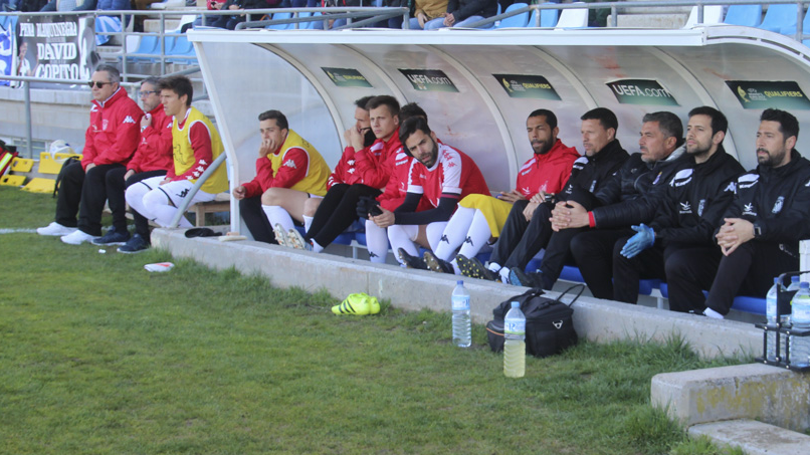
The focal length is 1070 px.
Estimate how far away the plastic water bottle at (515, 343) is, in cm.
535.5
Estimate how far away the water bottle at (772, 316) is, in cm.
467.6
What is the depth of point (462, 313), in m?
5.969
